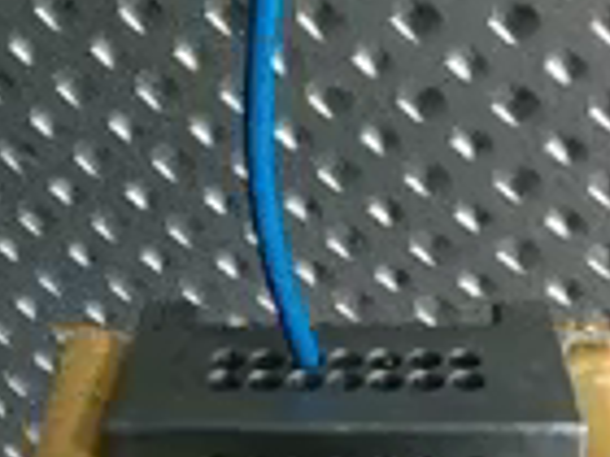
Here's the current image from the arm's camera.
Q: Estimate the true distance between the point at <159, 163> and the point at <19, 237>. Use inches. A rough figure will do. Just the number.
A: 2
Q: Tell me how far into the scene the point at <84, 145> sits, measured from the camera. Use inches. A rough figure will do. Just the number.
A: 12
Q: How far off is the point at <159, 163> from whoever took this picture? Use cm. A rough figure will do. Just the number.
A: 31
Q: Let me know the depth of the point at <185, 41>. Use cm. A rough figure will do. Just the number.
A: 28
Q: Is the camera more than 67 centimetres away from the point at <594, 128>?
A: no
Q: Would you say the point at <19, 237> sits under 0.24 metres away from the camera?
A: no
